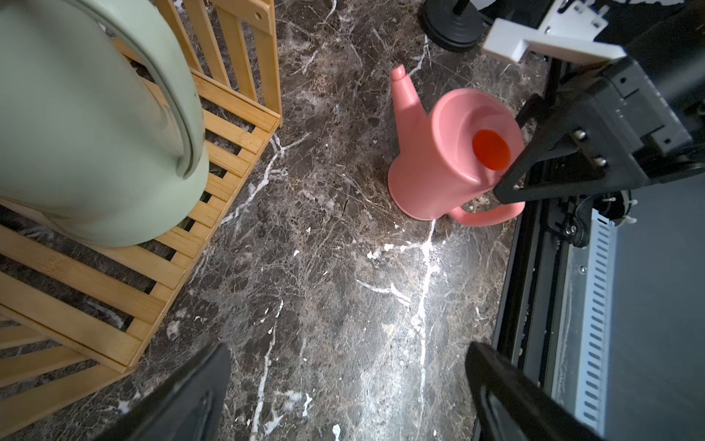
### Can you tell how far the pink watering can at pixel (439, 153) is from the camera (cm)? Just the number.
22

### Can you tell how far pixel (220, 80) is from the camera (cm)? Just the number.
30

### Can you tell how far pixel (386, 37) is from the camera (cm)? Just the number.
40

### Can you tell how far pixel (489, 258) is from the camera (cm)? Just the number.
33

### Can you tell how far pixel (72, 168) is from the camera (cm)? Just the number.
15

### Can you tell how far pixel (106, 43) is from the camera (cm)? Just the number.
15

